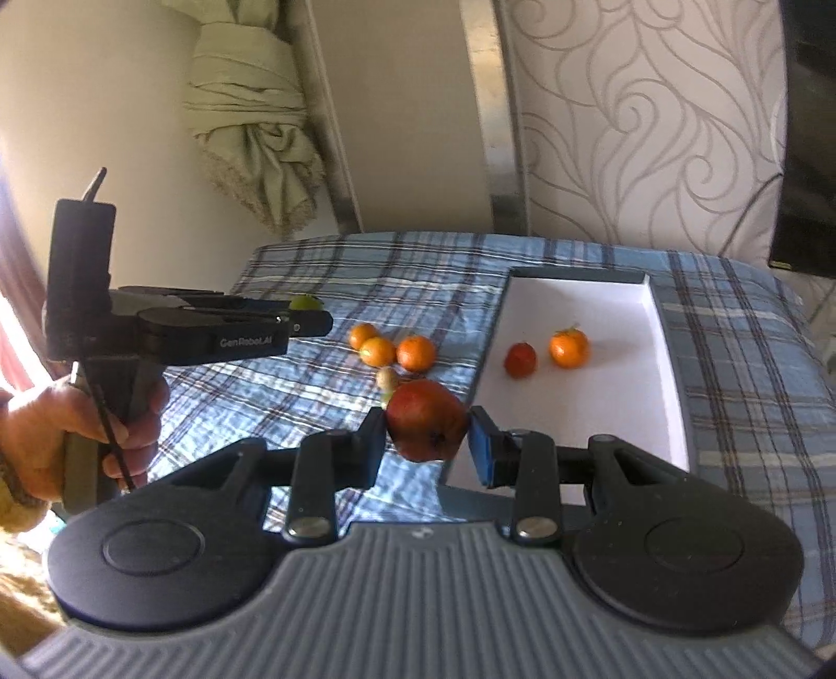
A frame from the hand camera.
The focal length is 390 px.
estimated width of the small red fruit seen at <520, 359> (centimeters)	3.1
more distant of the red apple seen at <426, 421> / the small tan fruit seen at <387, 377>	small tan fruit
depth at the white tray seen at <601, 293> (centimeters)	42.0
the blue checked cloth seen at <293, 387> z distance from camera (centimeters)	40.5
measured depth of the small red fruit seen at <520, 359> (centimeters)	34.2
